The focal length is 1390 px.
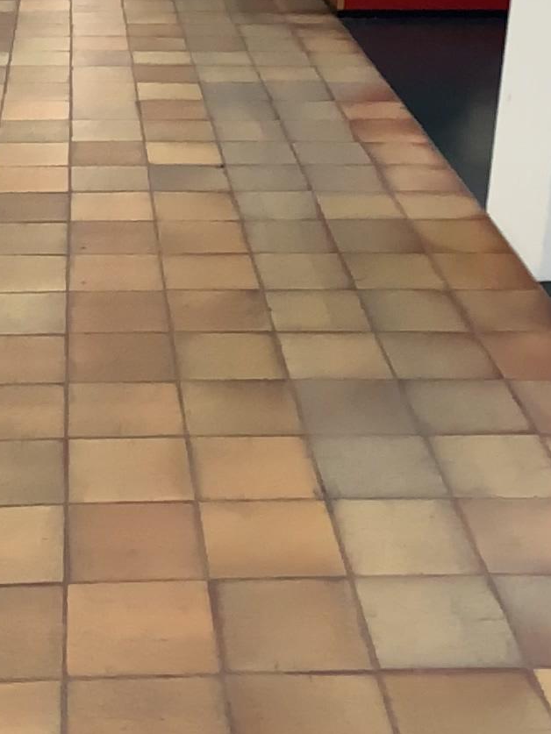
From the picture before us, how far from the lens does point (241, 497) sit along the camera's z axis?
2.77 metres

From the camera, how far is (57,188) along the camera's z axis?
417 cm

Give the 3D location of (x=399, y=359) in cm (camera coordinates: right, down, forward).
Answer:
(29, -2, 333)

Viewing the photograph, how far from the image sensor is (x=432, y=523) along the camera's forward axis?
8.92 ft

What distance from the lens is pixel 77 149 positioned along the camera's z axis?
446 centimetres

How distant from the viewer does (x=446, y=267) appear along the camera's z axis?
12.6 ft

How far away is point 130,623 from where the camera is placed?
240 centimetres

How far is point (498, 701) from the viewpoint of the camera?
89.8 inches

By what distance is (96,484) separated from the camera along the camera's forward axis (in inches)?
109

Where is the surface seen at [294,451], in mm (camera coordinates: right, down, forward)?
(38, 173, 2929)

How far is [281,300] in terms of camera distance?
11.7 ft
